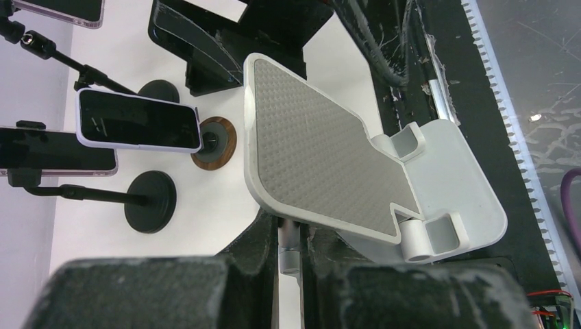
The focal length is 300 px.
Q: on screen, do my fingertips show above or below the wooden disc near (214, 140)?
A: below
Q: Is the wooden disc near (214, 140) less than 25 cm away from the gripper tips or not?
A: nope
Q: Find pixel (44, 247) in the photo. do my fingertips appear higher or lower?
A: higher
